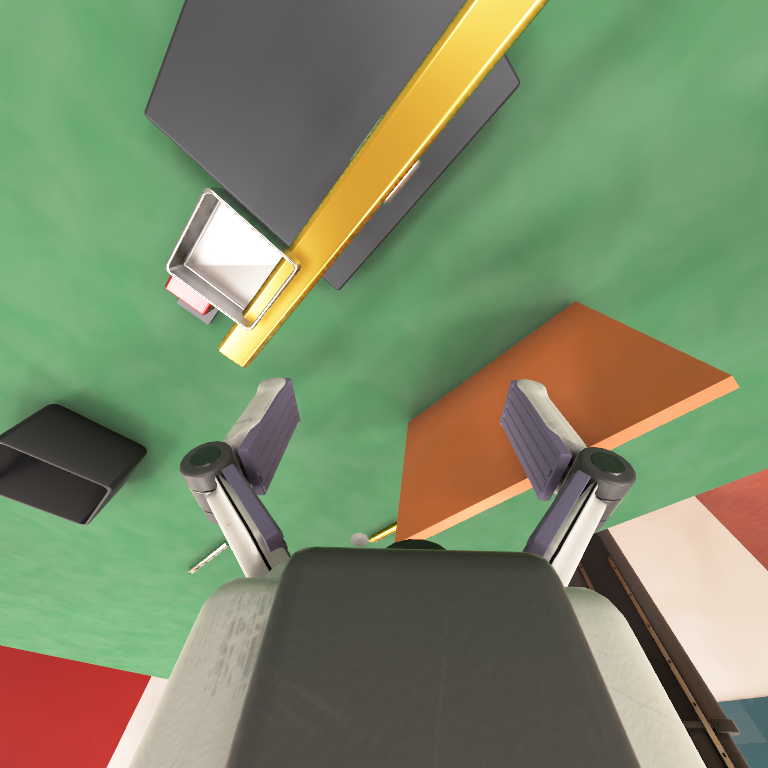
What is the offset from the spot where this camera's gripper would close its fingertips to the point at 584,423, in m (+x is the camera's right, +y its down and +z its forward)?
(0.081, 0.010, -0.008)

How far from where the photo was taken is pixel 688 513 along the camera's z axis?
153.2 cm

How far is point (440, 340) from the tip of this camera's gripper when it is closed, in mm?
107

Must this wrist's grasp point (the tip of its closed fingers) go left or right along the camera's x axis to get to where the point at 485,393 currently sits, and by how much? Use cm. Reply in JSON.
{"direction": "right", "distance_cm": 6.5}

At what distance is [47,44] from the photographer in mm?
143

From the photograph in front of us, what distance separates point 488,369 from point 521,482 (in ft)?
0.37

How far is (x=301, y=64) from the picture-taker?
0.418ft

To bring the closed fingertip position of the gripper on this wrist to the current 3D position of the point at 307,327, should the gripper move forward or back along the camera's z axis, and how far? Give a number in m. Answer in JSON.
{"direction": "forward", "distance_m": 0.087}

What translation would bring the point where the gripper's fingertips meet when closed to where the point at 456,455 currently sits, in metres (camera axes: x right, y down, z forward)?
(0.038, 0.037, 0.044)

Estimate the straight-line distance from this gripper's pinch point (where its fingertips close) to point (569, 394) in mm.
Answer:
87

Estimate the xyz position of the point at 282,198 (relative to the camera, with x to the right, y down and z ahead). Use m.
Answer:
(-0.054, -0.099, 0.155)

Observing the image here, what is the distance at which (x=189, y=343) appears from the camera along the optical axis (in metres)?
0.23

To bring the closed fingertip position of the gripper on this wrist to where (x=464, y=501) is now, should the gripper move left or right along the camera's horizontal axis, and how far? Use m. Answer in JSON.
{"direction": "right", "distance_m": 0.034}

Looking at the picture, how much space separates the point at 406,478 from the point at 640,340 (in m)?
0.15

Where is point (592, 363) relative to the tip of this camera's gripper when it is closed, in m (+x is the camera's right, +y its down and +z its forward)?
(0.100, -0.018, 0.014)

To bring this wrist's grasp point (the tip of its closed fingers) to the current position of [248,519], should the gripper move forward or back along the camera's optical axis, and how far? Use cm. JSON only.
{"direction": "back", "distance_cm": 6.2}

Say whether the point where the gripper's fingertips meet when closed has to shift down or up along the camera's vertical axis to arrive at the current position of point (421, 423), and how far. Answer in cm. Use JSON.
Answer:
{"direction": "down", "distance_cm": 2.6}

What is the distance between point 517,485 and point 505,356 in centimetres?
11.6

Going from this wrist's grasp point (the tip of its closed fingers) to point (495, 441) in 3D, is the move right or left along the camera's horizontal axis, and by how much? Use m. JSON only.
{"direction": "right", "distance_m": 0.055}

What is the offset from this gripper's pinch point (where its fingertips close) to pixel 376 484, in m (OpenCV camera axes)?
(-0.016, 0.106, 0.192)
